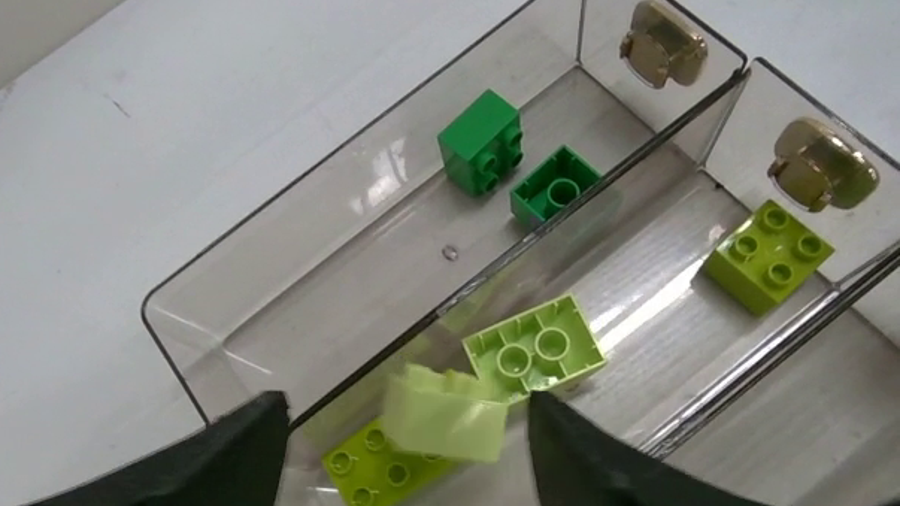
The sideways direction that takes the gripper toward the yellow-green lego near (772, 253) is right.
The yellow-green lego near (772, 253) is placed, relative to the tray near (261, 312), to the right in this shot.
